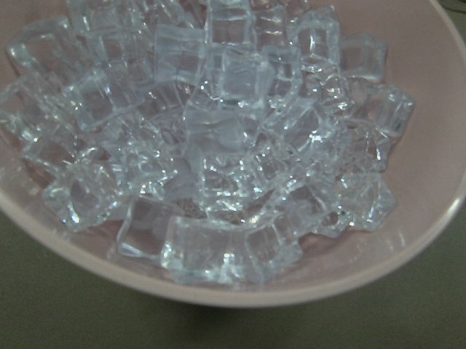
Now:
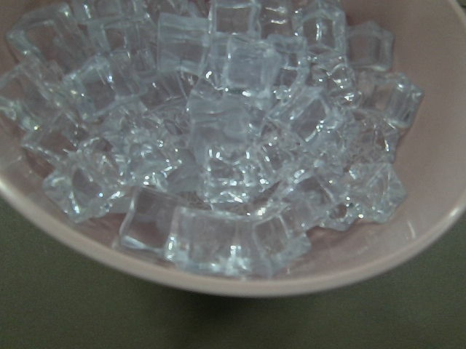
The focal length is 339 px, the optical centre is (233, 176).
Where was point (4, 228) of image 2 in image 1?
[5, 233]
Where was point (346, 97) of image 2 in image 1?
[340, 106]
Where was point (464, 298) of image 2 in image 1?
[454, 302]
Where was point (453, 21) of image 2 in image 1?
[444, 33]
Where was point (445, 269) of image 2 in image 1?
[436, 273]
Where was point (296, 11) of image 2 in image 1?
[292, 21]
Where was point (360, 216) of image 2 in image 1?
[351, 224]
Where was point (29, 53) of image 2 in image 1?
[29, 65]
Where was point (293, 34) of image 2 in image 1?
[287, 44]
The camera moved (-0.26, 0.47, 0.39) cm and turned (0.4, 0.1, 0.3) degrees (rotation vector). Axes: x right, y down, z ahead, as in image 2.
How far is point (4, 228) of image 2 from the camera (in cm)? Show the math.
In image 1: (5, 233)
Lens distortion: small
Without the rotation = (5, 233) rotated by (-0.4, -0.1, -0.3) degrees = (4, 237)
Shift in y = 237 - 228 = 9 px, too small to triangulate
Depth by eye ≈ 17.1 cm
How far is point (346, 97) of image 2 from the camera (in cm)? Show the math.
In image 1: (340, 106)
Lens distortion: small
Without the rotation = (340, 106) rotated by (-0.4, -0.1, -0.3) degrees = (339, 108)
Shift in y = 108 - 97 = 11 px
Pixels from centre = 108 - 176 = -68 px
Depth = (focal length × move down - pixels from centre × move ahead) / shift = (339 × 0.47 - (-68) × 0.39) / 11 = (159.33 - (-26.52)) / 11 = 185.85 / 11 = 16.9 cm
